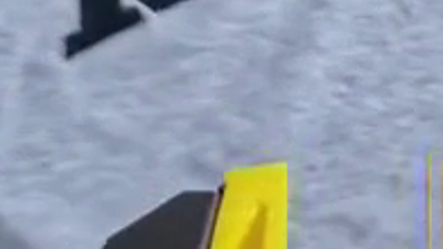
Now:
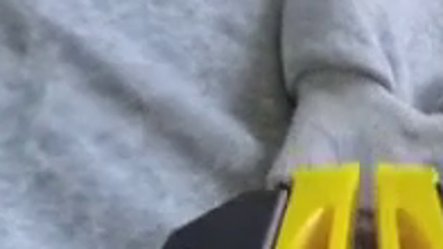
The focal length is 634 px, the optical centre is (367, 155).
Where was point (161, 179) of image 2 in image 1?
out of view
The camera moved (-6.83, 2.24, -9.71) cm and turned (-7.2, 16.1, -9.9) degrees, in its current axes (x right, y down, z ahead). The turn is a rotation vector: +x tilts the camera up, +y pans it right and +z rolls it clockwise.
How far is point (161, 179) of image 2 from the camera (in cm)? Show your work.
Match in image 1: out of view, so can't triangulate
Estimated depth ≈ 25.7 cm
